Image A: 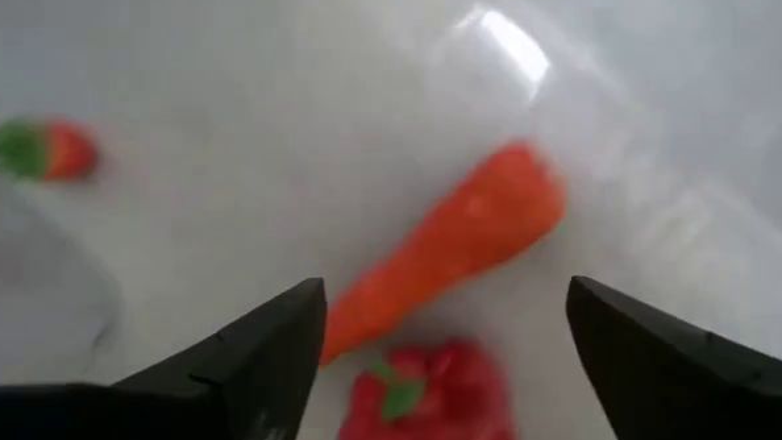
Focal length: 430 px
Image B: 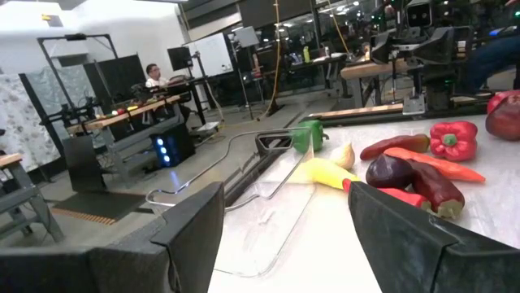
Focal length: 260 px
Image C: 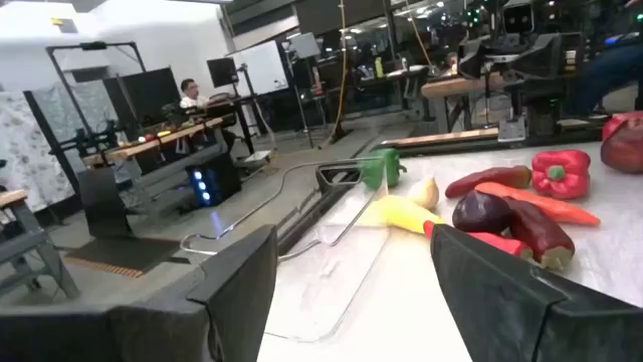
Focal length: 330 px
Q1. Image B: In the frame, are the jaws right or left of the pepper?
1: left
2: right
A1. 1

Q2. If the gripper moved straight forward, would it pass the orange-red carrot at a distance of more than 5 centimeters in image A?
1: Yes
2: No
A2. 2

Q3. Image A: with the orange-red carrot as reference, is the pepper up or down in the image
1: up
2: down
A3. 2

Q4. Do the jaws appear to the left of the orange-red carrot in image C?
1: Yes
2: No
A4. 1

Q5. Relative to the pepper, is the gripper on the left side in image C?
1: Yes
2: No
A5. 1

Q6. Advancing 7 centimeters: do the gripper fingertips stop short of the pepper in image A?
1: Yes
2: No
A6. 2

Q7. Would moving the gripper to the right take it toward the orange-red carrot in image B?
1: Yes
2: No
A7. 1

